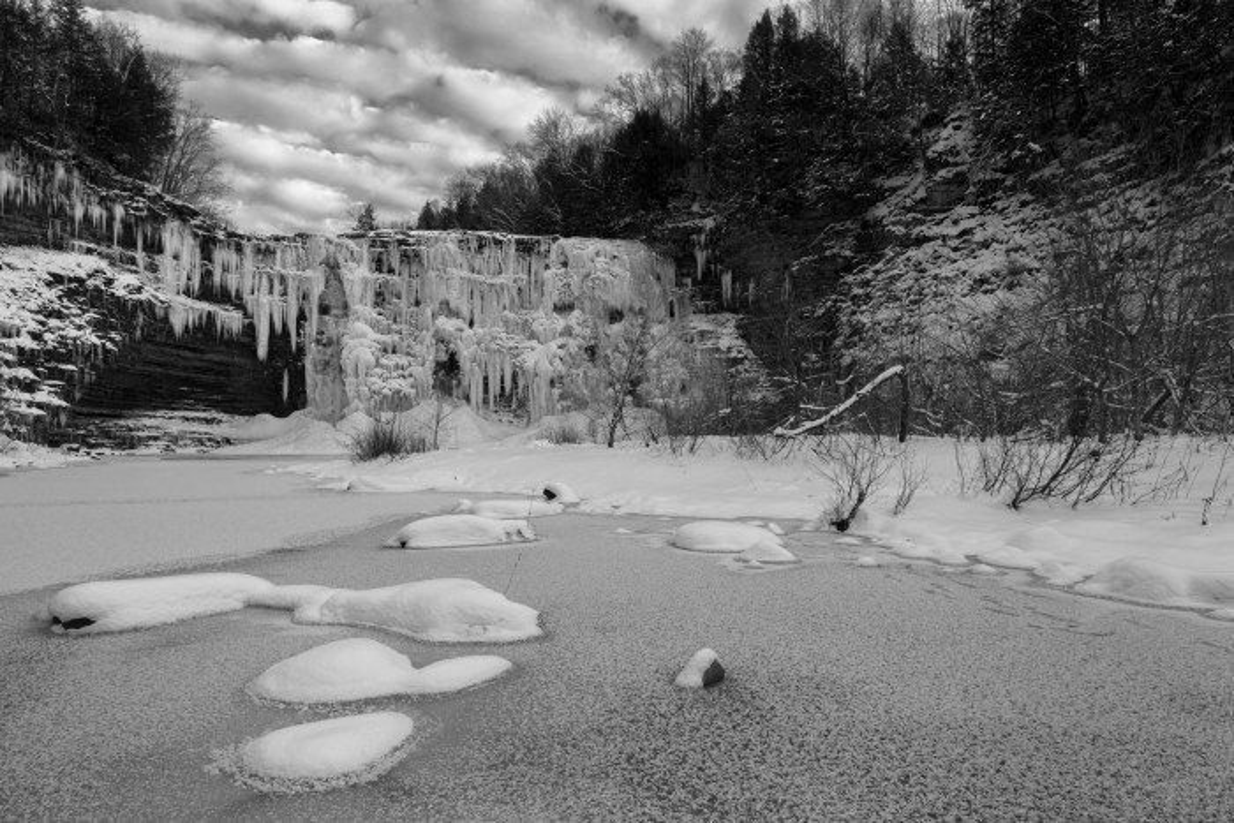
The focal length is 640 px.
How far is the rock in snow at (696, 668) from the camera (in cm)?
207.8
